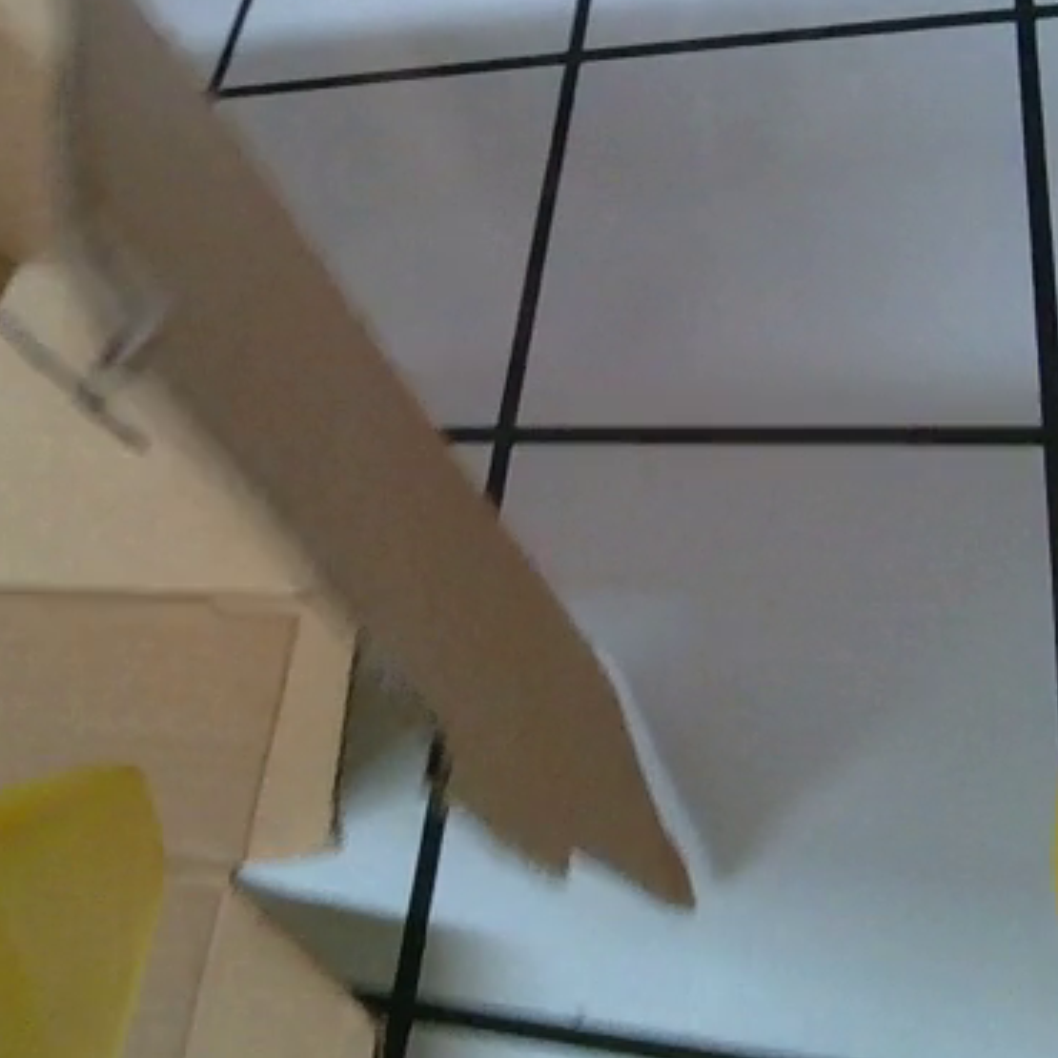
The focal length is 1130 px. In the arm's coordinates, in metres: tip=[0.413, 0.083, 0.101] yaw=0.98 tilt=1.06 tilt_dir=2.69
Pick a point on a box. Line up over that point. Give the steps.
Box: pixel (50, 476)
Where the gripper would land: (747, 953)
Offset right in the picture ~ -0.144 m
Offset up in the picture ~ 0.100 m
Picture right, in the arm's axes = (cos(yaw), sin(yaw)) = (cos(0.98), sin(0.98)) = (0.557, 0.830)
Picture up, in the arm's axes = (-sin(yaw), cos(yaw)) = (-0.830, 0.557)
Move = offset right * picture right + offset up * picture up = -0.144 * (0.557, 0.830) + 0.100 * (-0.830, 0.557) = (-0.163, -0.064) m
Target = tip + move = (0.413, 0.083) + (-0.163, -0.064) = (0.250, 0.019) m
Distance to move = sqrt((-0.163)**2 + (-0.064)**2) = 0.175 m
Lined up already (within 0.02 m)? 0.175 >= 0.02, so no
